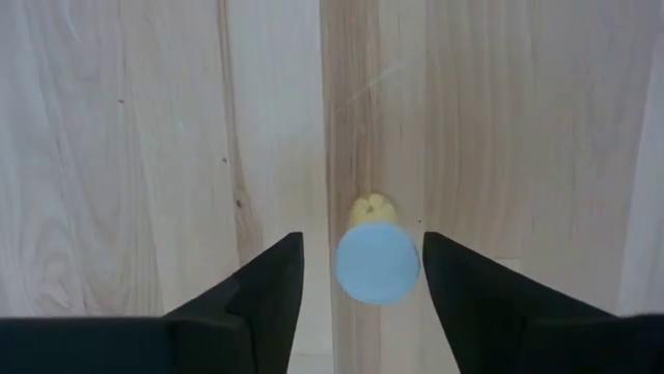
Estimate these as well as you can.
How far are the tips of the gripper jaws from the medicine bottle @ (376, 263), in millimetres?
6 mm

